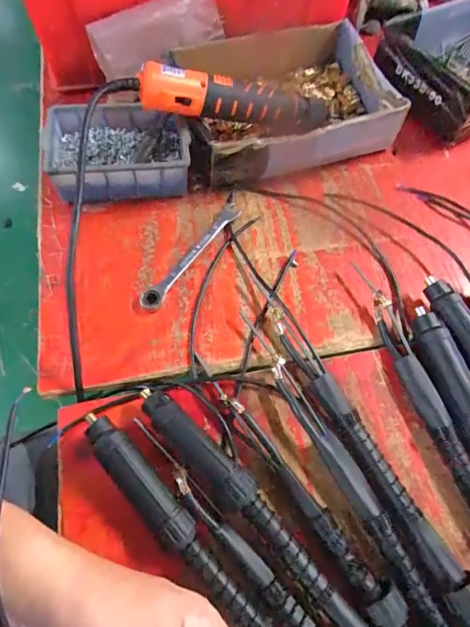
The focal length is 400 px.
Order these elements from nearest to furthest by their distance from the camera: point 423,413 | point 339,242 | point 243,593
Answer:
point 243,593 → point 423,413 → point 339,242

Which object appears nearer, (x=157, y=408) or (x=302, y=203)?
(x=157, y=408)

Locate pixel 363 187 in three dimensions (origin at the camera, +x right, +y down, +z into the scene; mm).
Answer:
(154, -151, 484)

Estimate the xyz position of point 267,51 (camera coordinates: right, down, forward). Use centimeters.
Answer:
(4.1, -33.2, 50.7)

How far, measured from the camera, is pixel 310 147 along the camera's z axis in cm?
44.3

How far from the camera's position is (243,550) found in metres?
0.291

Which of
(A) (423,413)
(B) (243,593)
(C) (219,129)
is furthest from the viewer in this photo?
(C) (219,129)

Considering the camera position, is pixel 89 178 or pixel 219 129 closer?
pixel 89 178

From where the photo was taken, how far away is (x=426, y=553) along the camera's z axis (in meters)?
0.295

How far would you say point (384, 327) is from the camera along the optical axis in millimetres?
392

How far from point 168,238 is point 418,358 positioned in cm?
27.3

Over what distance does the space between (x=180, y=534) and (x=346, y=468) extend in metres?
0.139

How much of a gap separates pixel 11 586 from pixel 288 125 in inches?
19.13

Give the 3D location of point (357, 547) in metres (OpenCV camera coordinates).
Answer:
(0.090, 0.171, 0.299)

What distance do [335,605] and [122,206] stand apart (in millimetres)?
409

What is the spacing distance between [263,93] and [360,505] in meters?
0.407

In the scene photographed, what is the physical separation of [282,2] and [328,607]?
61.9cm

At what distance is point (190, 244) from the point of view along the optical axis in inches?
16.67

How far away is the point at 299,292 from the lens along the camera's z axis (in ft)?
1.338

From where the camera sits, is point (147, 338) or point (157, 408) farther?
point (147, 338)

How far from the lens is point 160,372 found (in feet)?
1.180

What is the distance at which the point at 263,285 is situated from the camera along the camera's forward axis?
1.342 feet

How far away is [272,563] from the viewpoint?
0.285 metres
